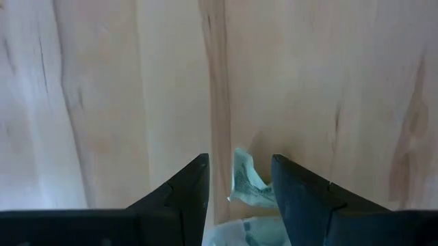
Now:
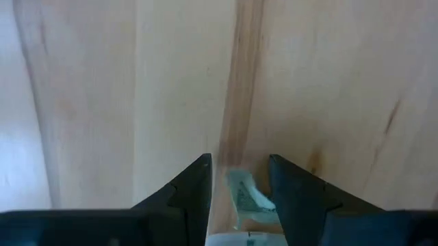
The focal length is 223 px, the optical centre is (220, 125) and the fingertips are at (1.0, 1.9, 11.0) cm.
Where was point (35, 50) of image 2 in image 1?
[76, 108]
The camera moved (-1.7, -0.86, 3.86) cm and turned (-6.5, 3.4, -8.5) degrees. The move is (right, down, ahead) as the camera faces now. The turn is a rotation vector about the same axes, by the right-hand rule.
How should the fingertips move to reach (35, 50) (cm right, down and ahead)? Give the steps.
Match in image 1: (76, 108)
Lens distortion: small
Corrected for the turn = (76, 108) rotated by (6.5, -3.4, 8.5) degrees = (60, 57)
Parallax in x = 60 - 35 = 25 px
Pixels from centre = 60 - 220 = -160 px
Depth = (focal length × move right - pixels from centre × move ahead) / parallax = (223 × (-1.7) - (-160) × 3.86) / 25 = (-379.1 - (-617.6)) / 25 = 238.5 / 25 = 9.5 cm
Right of the camera ≈ -8.0 cm
Down from the camera ≈ -3.3 cm
From the fingertips = (right, down, depth) - fingertips = (-8.0, -3.3, 9.5) - (1.0, 1.9, 11.0) = (-9.0, -5.2, -1.5) cm
Between the fingers? no
